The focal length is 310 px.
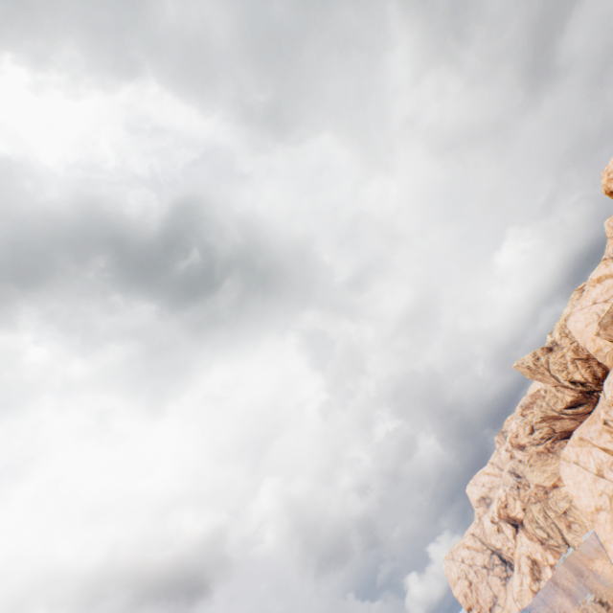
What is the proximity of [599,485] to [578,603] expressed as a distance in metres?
68.9

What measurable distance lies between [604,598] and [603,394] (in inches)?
2623

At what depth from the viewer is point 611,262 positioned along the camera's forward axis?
41906 mm

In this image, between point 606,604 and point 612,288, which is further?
point 606,604

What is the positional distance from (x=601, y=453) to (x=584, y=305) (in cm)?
2050

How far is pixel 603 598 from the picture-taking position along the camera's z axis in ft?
213

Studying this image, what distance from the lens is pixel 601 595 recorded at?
66438 mm

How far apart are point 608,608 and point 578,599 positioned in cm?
2291

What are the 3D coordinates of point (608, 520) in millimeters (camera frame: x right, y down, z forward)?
(36418, 25799, 36938)

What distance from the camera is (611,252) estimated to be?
42156 mm

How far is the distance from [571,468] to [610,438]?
1029 cm

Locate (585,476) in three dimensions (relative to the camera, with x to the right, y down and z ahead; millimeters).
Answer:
(35840, 21823, 39344)

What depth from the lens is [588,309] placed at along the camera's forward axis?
43.8m

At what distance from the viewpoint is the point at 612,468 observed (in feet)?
118

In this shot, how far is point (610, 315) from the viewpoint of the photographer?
109ft

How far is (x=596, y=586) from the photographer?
72.0 metres

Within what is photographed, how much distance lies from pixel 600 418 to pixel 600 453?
5.53m

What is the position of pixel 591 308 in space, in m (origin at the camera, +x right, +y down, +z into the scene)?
(40.41, 0.34, 43.47)

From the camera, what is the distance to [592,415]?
126ft
